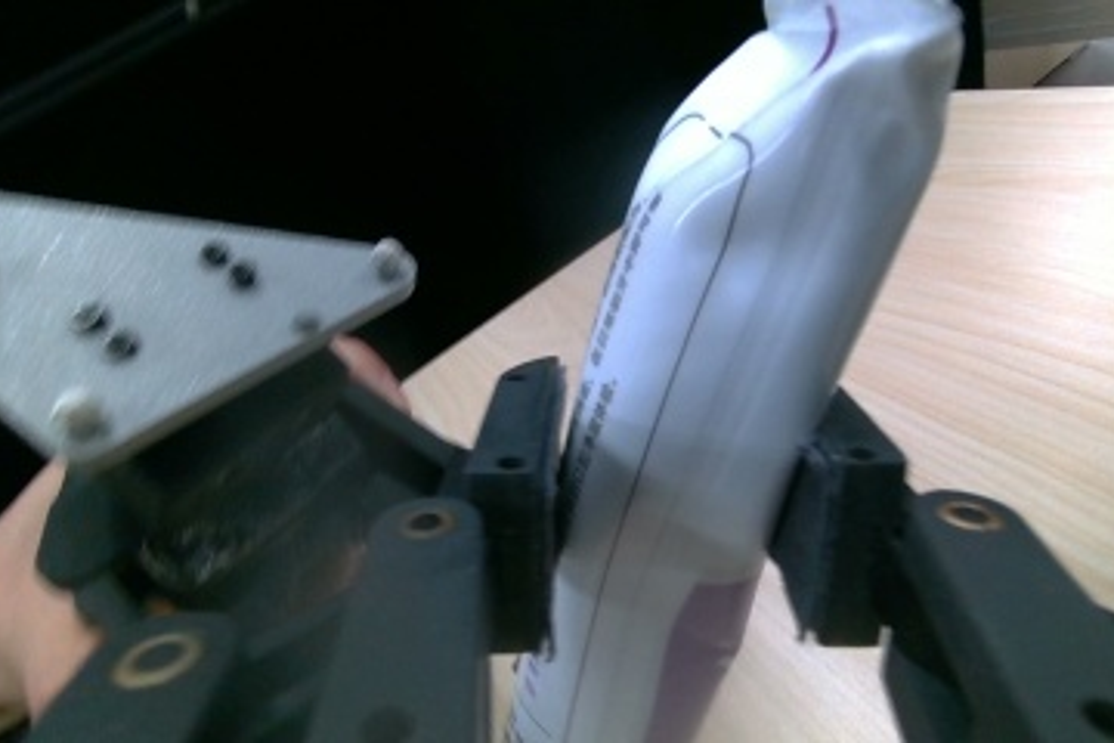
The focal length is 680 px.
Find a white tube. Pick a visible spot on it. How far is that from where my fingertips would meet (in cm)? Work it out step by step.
Where the fingertips would meet: at (649, 410), depth ≈ 11.2 cm
White tube: at (790, 162), depth ≈ 7.2 cm
Forward = object depth − fingertip depth = 7.2 − 11.2 = -4.0 cm
Right of the fingertips ≈ 1.2 cm
Down from the fingertips ≈ -2.9 cm
Straight-line distance = √(forward² + right² + down²) = √((-4.0)² + 1.2² + (-2.9)²) = 5.1 cm
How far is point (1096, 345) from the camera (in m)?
0.273
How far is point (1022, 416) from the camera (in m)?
0.264
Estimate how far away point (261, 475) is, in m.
0.144
